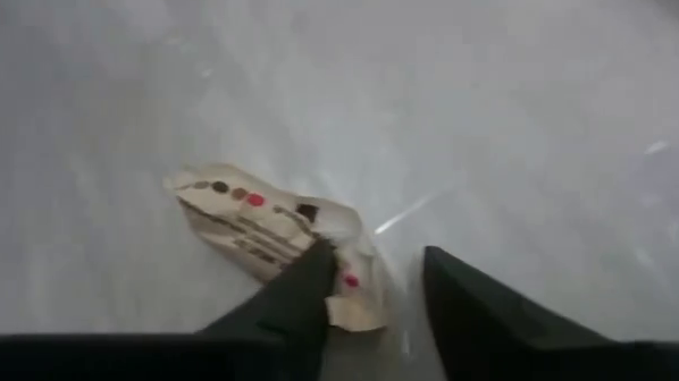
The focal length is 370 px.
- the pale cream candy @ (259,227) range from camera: 108 mm.
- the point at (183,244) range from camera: 110 mm.
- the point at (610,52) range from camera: 131 mm.
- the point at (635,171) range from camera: 116 mm.
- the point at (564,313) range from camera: 103 mm.
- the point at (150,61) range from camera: 132 mm.
